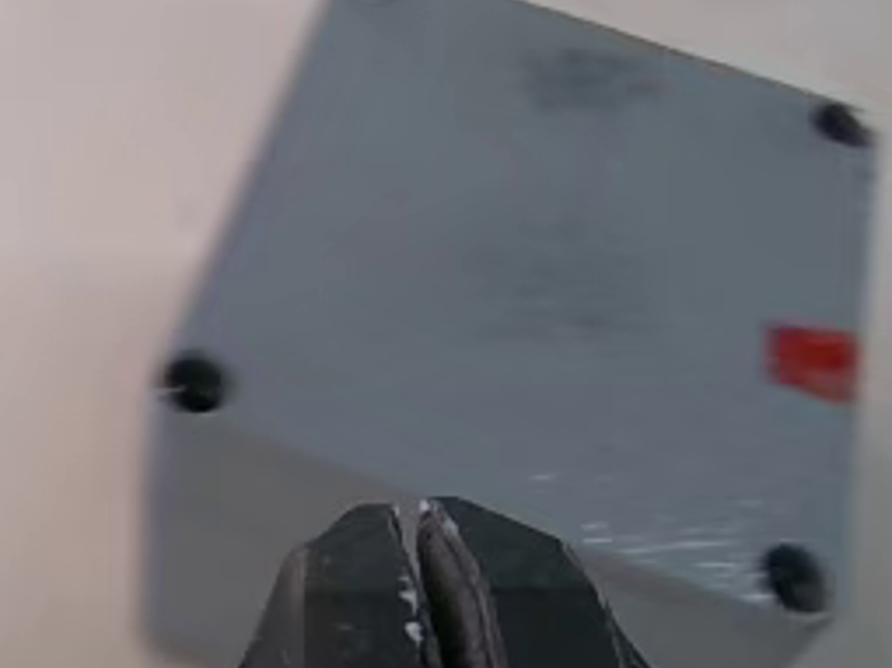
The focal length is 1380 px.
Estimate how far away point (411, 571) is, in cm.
8.1
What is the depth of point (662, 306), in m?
0.14
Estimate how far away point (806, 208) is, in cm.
14.7
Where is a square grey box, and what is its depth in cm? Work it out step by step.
Location: (536, 267)
Opposite edges: (194, 301), (850, 376)
Size in the image = √((850 - 194)² + (376 - 301)²) = 660 px
Actual size ≈ 6.5 cm
Distance = focal length · actual size / size in the image = 1380 · 6.5 / 660 = 13.6 cm
